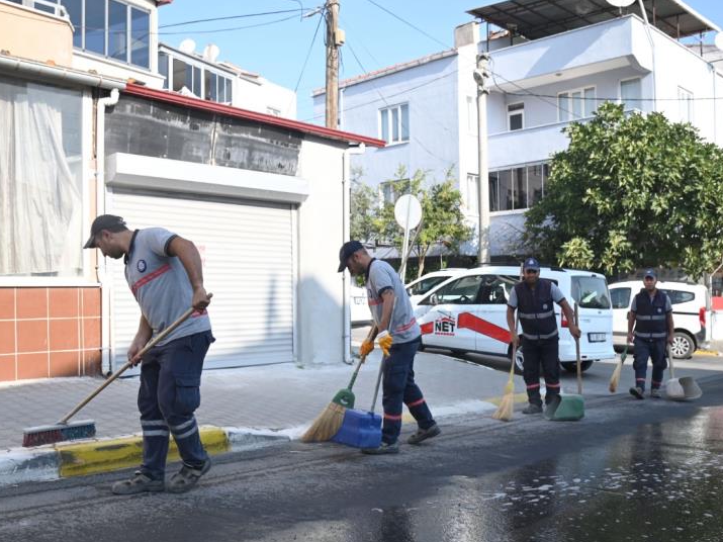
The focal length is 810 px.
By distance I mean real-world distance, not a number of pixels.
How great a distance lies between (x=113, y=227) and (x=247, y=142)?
5.95 meters

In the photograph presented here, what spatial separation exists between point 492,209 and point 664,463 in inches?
840

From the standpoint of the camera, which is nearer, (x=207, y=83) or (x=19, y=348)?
(x=19, y=348)

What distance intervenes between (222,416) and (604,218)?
51.1 ft

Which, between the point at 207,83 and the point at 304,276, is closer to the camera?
the point at 304,276

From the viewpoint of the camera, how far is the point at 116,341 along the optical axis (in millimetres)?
9866

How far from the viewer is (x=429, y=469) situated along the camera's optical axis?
6210 mm

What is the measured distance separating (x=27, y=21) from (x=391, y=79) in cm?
1895

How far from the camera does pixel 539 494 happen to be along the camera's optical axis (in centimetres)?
541

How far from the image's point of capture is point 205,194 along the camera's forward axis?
429 inches

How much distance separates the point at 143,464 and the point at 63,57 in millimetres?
7781

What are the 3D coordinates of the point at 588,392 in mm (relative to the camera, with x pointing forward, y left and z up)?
(11593, -3196, -1725)

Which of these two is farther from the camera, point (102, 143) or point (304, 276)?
point (304, 276)

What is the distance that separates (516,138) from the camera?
27137mm

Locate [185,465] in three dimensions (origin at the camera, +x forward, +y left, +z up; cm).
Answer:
(541, 119, -132)

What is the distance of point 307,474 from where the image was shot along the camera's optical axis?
595 cm

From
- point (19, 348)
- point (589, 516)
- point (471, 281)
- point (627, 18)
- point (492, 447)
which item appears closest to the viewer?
point (589, 516)

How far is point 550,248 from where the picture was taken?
2312 centimetres

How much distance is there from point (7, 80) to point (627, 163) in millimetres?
15582

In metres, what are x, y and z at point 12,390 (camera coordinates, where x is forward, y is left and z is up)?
(8.28, 3.65, -1.25)

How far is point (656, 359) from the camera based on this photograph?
1098 centimetres

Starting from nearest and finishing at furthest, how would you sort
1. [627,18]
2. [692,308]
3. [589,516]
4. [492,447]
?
[589,516]
[492,447]
[692,308]
[627,18]

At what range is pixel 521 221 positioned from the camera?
86.4 ft
